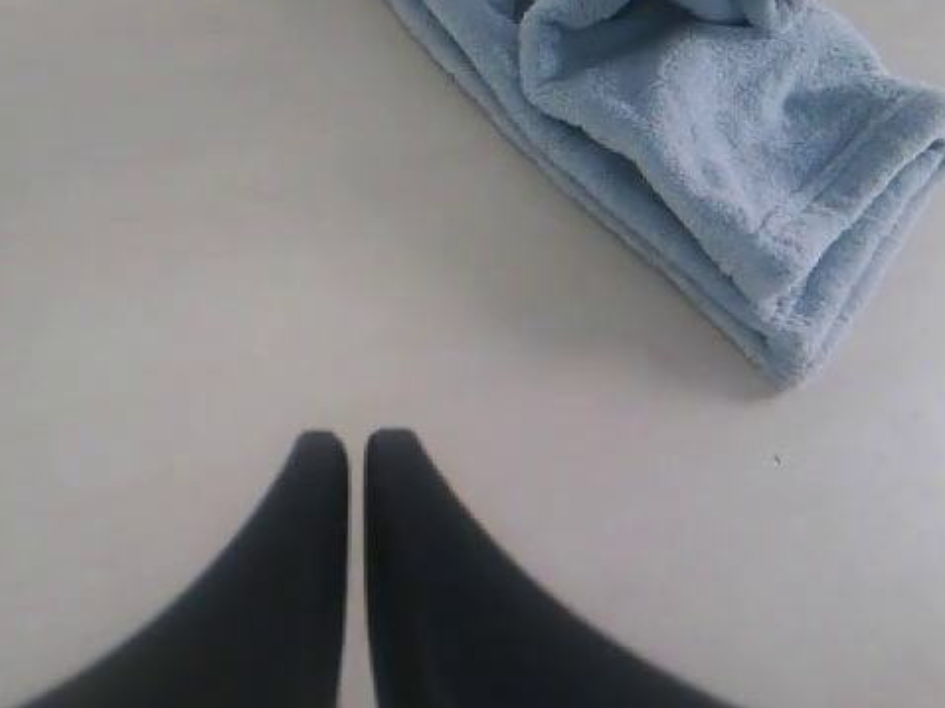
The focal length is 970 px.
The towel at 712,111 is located 13.2 inches from the end effector's fingertips.
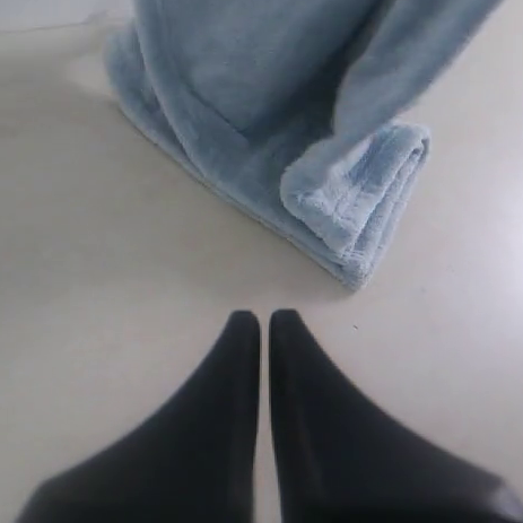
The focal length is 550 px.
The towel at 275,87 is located 12.2 inches from the end effector's fingertips.
